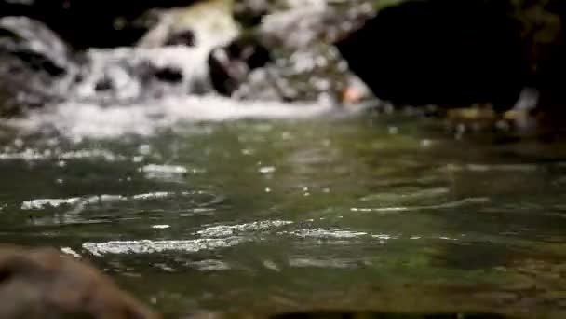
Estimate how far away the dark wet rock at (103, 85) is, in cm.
1410.2
